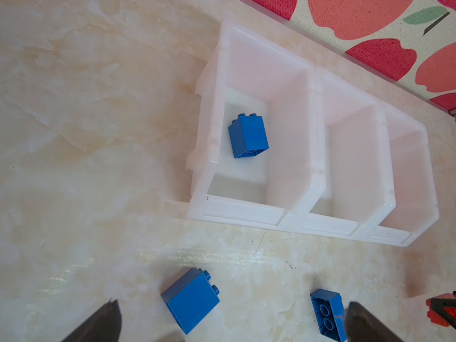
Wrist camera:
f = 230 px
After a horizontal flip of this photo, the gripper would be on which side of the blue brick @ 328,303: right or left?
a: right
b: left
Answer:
a: right
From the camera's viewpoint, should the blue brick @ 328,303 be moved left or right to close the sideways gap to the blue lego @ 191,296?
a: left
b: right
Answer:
a: left
